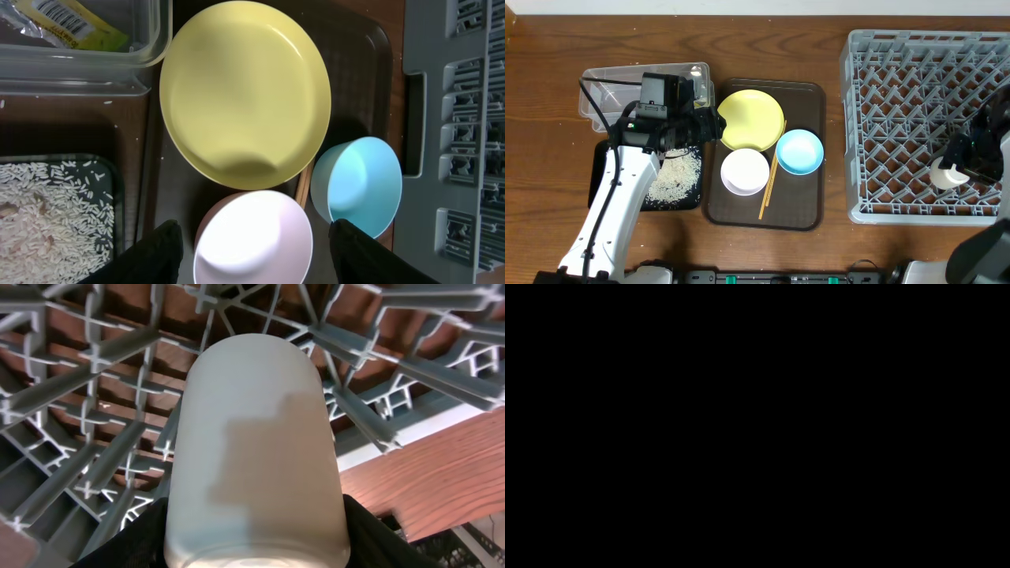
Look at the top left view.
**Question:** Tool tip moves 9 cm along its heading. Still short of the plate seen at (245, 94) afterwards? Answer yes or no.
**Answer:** Yes.

